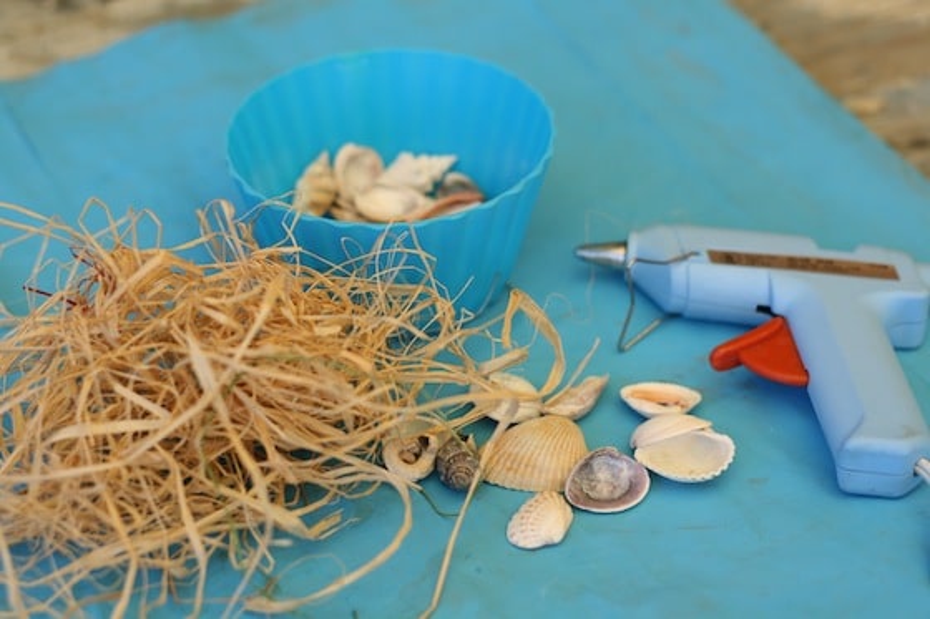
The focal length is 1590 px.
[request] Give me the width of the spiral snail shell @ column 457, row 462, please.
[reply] 0.014 m
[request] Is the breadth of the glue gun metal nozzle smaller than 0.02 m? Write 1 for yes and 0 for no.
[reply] 1
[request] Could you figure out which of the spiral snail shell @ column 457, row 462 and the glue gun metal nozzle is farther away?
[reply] The glue gun metal nozzle
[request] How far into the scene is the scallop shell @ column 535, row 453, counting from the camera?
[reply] 0.418 m
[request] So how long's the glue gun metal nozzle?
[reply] 0.015 m
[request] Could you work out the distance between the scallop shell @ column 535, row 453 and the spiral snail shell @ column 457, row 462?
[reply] 0.021 m
